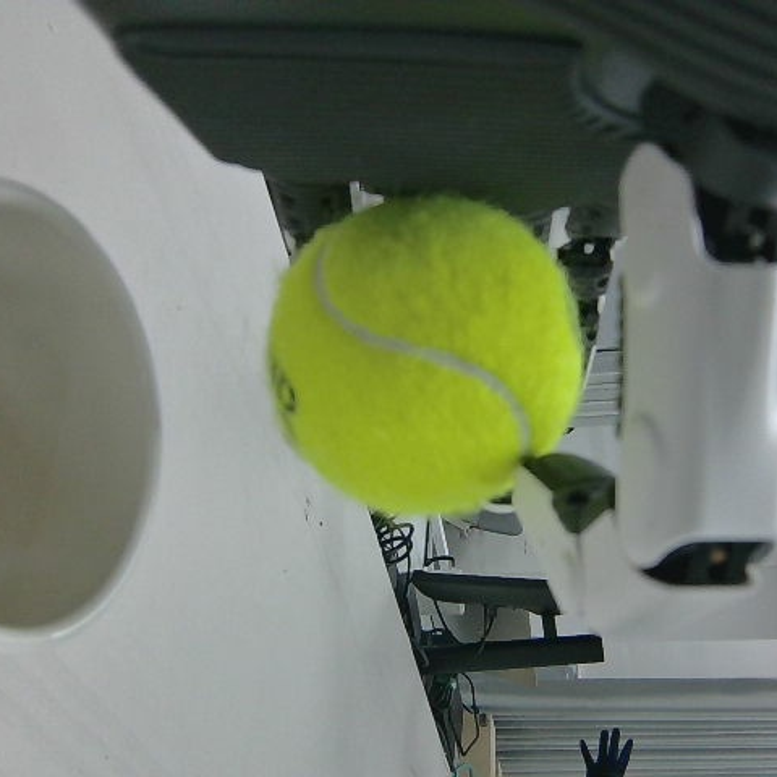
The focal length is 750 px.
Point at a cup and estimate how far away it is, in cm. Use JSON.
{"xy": [16, 407], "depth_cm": 20.2}
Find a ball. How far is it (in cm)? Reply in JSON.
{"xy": [424, 347], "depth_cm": 10.3}
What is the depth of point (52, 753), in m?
0.281
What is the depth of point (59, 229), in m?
0.169
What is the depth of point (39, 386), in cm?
20.1
